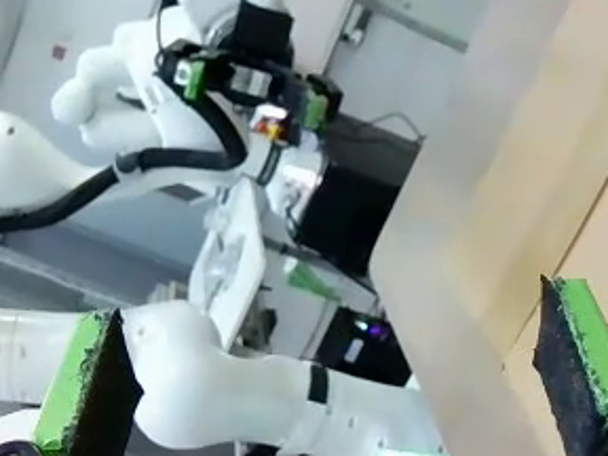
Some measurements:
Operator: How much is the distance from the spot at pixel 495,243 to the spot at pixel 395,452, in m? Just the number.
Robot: 0.462
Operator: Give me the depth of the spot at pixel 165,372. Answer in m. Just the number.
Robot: 0.803
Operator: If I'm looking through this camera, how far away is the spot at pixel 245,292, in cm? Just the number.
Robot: 184.4
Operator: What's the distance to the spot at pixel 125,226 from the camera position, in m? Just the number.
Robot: 5.379
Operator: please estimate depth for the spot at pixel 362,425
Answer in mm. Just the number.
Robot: 890
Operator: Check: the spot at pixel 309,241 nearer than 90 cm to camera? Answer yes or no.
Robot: no
